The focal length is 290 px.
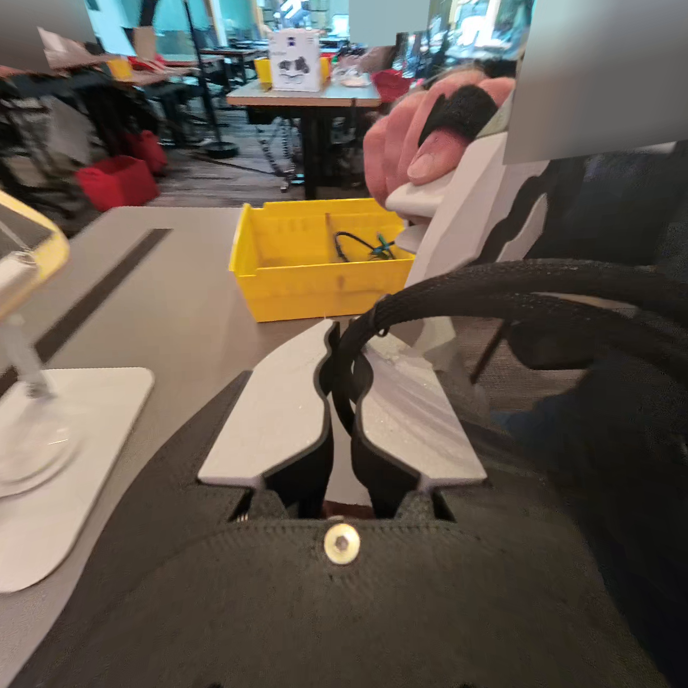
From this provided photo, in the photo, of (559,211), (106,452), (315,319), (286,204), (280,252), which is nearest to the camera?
(559,211)

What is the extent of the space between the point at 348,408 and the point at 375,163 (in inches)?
5.99

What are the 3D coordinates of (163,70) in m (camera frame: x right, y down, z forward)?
(-1.708, -2.594, 2.733)

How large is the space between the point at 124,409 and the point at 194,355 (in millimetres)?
101

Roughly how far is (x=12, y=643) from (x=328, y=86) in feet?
7.530

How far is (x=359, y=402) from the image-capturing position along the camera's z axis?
0.083 metres

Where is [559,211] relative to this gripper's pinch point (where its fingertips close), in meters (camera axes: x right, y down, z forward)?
(0.116, -0.061, 0.013)

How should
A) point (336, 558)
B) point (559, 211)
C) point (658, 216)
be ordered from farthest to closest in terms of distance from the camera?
1. point (658, 216)
2. point (559, 211)
3. point (336, 558)

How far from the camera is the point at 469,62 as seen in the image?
149mm

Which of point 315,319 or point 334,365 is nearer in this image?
point 334,365

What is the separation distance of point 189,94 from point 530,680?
4.968 m

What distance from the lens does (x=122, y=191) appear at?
217.1 centimetres

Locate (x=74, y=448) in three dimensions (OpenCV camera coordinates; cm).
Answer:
(-28.7, 11.1, 30.7)

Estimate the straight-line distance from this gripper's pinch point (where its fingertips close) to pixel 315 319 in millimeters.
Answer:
320

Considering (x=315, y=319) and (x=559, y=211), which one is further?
(x=315, y=319)

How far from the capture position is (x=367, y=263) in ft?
1.265

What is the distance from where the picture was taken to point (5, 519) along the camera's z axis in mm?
264

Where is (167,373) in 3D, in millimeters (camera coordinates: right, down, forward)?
(-235, 39, 385)

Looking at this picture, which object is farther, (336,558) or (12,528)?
(12,528)

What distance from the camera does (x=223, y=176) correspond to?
2.850m

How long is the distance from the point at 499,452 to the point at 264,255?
0.560m

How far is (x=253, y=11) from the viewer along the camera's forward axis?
4.554 m

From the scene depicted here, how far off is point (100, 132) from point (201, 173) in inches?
30.40

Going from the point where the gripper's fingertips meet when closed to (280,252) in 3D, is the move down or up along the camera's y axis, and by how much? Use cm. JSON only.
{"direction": "up", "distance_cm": 16.7}

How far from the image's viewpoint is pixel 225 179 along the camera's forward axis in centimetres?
280.5

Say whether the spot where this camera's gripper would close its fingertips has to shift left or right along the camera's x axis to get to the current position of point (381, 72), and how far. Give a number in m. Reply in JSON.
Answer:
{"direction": "right", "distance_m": 0.252}

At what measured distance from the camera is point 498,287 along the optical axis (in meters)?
0.065
